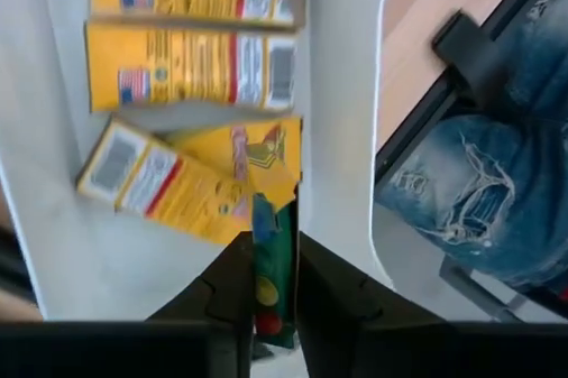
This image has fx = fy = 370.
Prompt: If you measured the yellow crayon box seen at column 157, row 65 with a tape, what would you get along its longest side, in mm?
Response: 93 mm

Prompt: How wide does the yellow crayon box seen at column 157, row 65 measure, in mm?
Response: 30 mm

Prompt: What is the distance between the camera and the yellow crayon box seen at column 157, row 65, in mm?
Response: 157 mm

